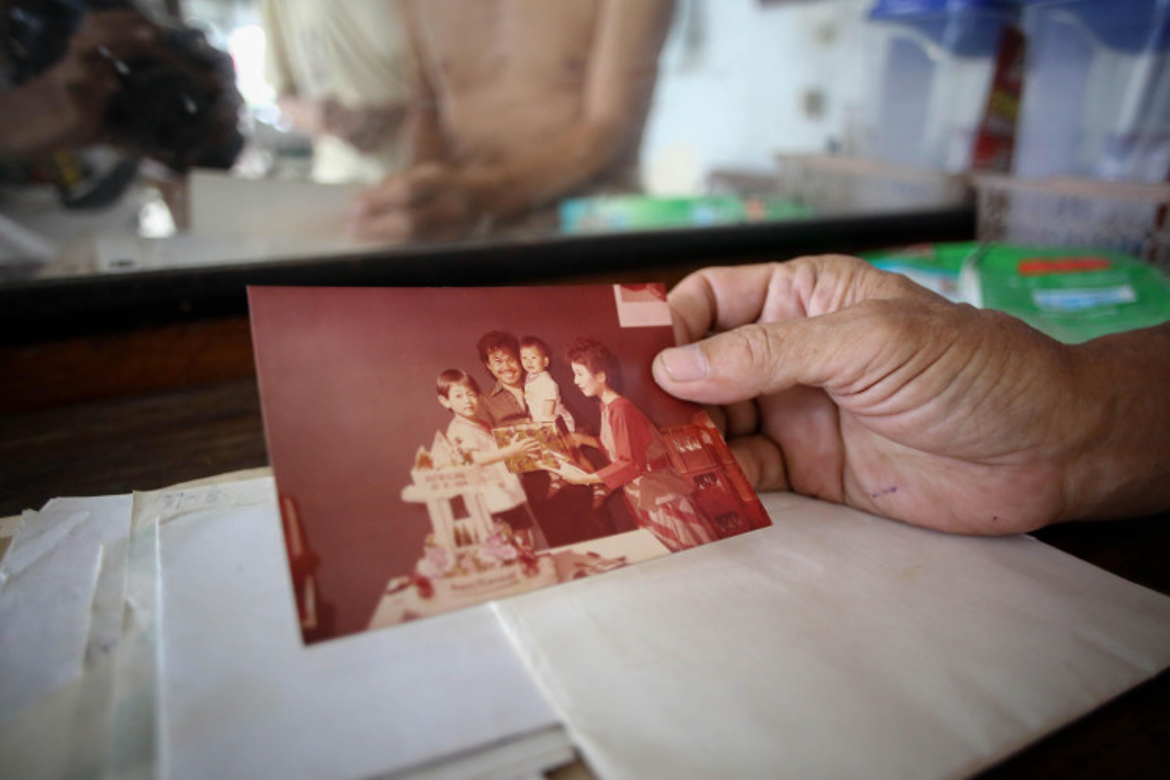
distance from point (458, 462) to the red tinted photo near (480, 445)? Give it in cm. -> 0.8 centimeters.
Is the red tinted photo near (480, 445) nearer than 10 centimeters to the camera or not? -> No.
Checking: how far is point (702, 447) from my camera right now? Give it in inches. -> 9.4 inches.
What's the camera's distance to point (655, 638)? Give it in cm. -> 18.2 centimeters.
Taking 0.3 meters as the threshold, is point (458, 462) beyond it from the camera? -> No.
